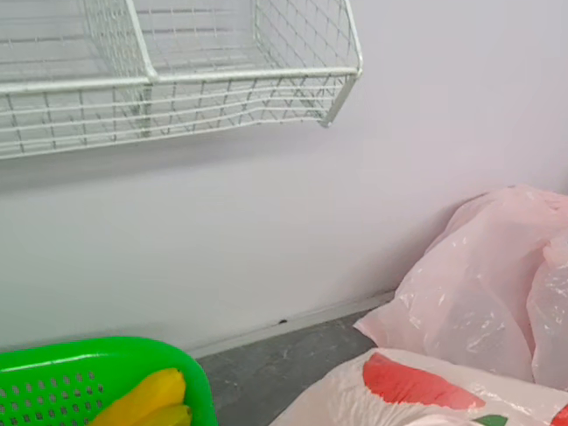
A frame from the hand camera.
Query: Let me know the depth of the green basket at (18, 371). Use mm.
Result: approx. 465 mm
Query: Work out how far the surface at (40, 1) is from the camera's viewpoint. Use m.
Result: approx. 0.465 m
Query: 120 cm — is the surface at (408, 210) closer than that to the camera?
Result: yes
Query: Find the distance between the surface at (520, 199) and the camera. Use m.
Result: approx. 0.594 m
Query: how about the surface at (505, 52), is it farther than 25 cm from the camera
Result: yes
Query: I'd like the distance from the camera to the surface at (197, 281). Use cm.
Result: approx. 60.1 cm
